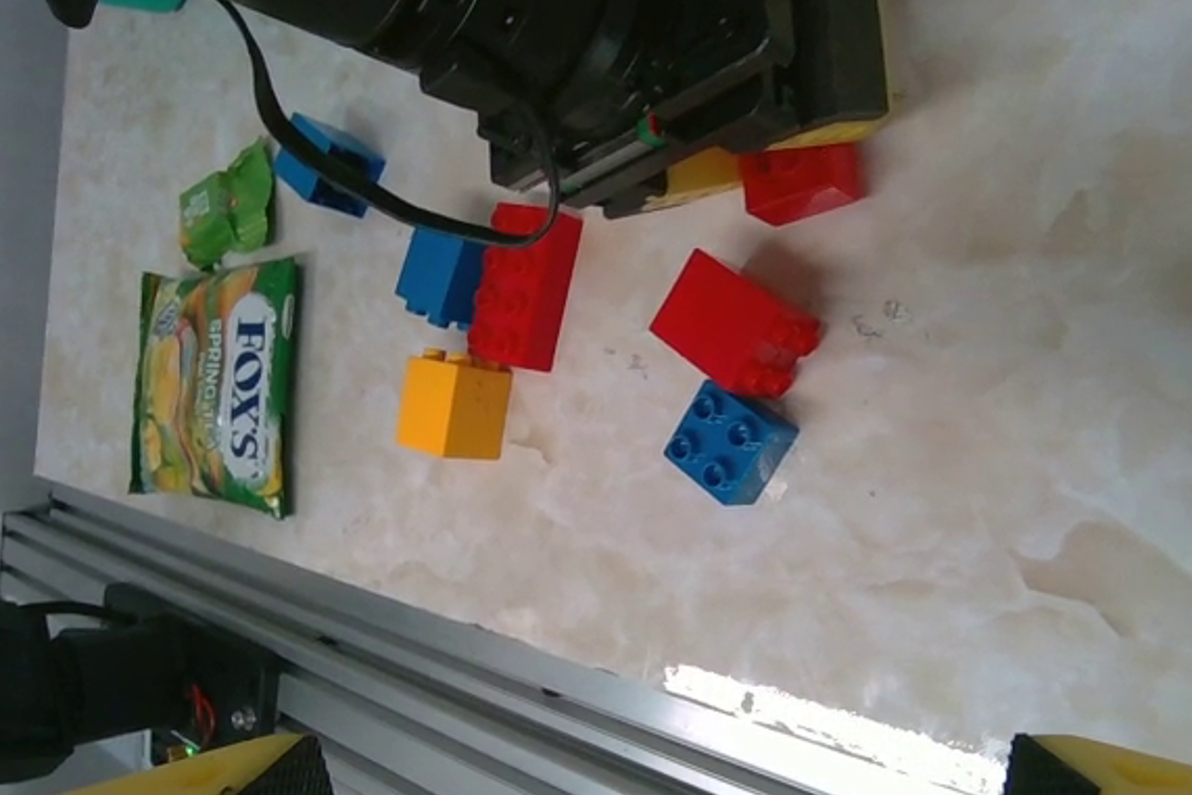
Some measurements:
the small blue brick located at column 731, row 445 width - 3.5 centimeters.
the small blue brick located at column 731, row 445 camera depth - 26.8 centimeters.
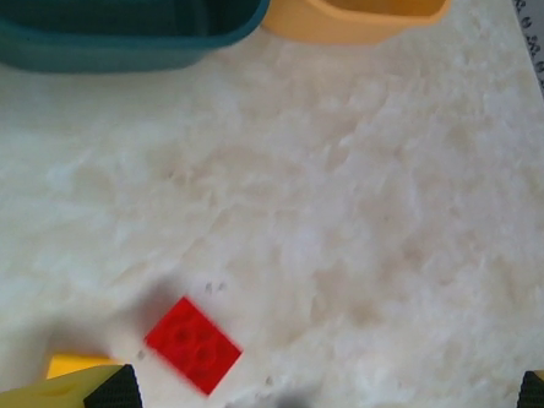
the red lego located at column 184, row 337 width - 2.9 centimeters.
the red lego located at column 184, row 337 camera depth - 25.7 centimeters.
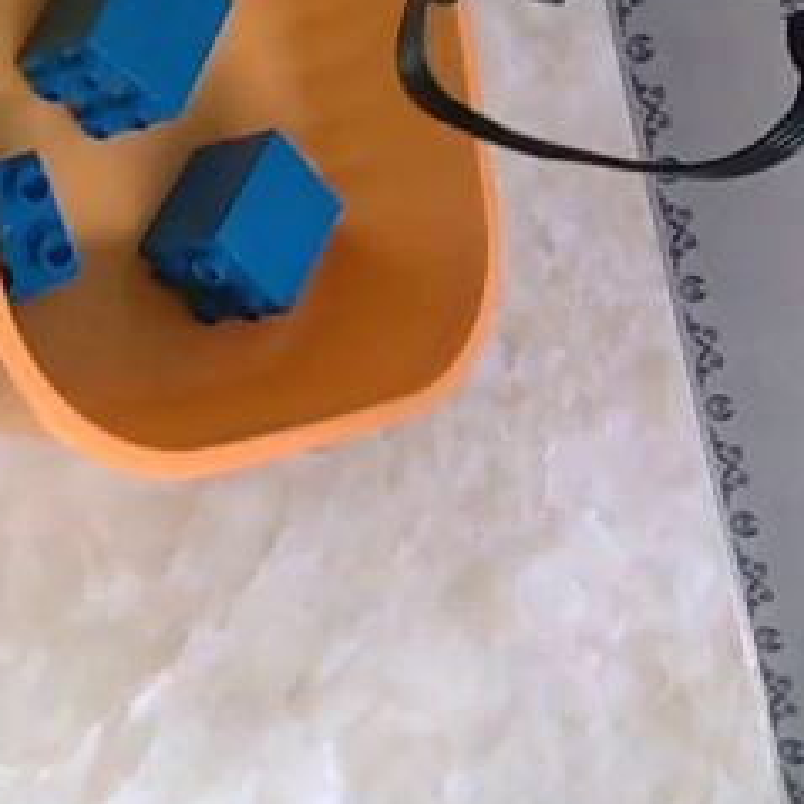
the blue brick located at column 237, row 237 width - 4.3 centimeters.
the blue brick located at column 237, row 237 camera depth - 33.6 centimeters.
